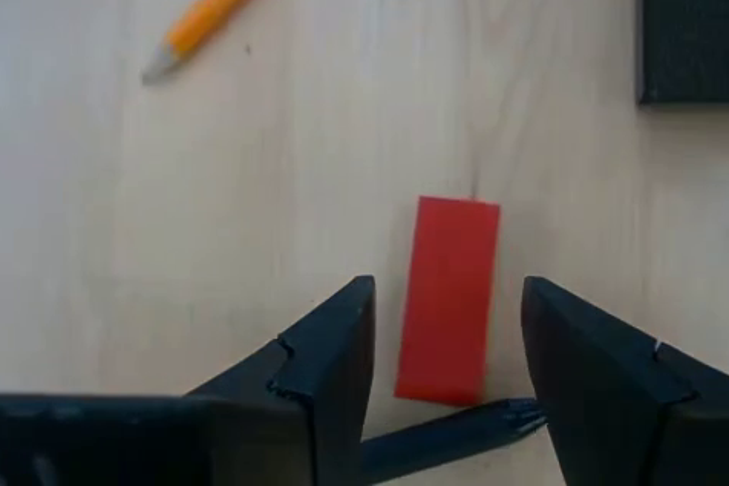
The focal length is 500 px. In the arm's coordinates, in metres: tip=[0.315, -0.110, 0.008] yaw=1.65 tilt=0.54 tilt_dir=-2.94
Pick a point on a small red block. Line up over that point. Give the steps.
Small red block: pixel (444, 298)
Spot straight below the gripper: (437, 301)
Offset right in the image ~ 0.002 m
Offset up in the image ~ 0.001 m
Image right, in the arm's axes = (cos(yaw), sin(yaw)) = (cos(1.65), sin(1.65)) = (-0.079, 0.997)
Image up, in the arm's axes = (-sin(yaw), cos(yaw)) = (-0.997, -0.079)
Move = offset right * image right + offset up * image up = 0.002 * (-0.079, 0.997) + 0.001 * (-0.997, -0.079) = (-0.001, 0.002) m
Goal = tip + move = (0.315, -0.110) + (-0.001, 0.002) = (0.314, -0.108) m
Distance to move = sqrt((-0.001)**2 + 0.002**2) = 0.002 m
Lined up before the move (within 0.02 m)? 0.002 < 0.02, so yes
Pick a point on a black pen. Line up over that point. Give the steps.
Black pen: pixel (451, 436)
Spot straight below the gripper: (437, 301)
Offset right in the image ~ 0.003 m
Offset up in the image ~ -0.032 m
Image right, in the arm's axes = (cos(yaw), sin(yaw)) = (cos(1.65), sin(1.65)) = (-0.079, 0.997)
Image up, in the arm's axes = (-sin(yaw), cos(yaw)) = (-0.997, -0.079)
Move = offset right * image right + offset up * image up = 0.003 * (-0.079, 0.997) + (-0.032) * (-0.997, -0.079) = (0.032, 0.006) m
Goal = tip + move = (0.315, -0.110) + (0.032, 0.006) = (0.347, -0.104) m
Distance to move = sqrt(0.032**2 + 0.006**2) = 0.033 m
Lined up before the move (within 0.02 m)? 0.033 >= 0.02, so no
